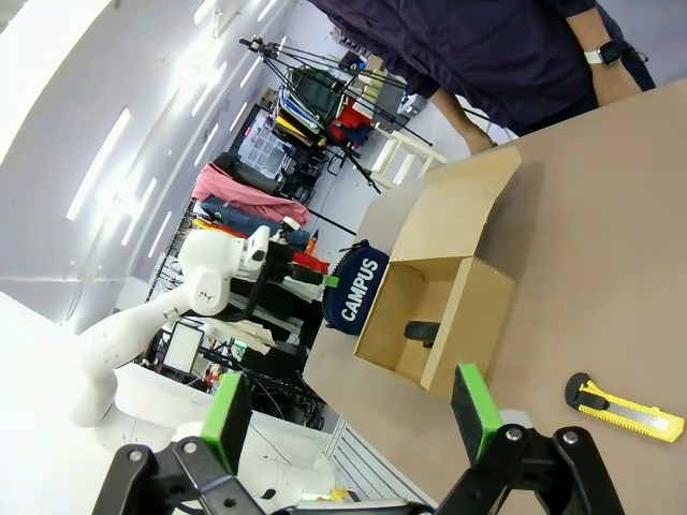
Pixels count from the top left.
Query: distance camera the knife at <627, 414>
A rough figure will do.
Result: 0.27 m from the camera.
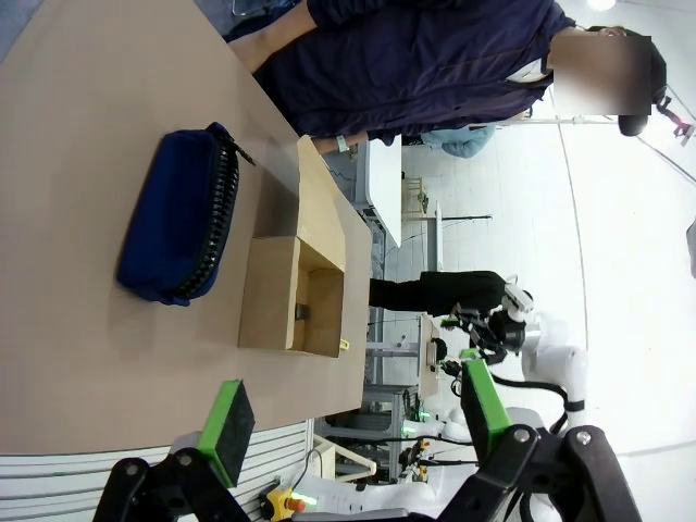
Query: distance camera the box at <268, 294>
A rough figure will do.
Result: 0.60 m from the camera.
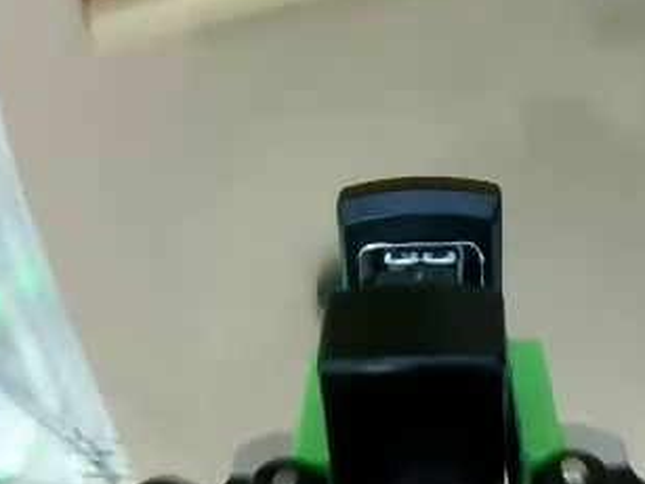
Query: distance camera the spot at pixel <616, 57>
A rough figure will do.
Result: 0.32 m from the camera.
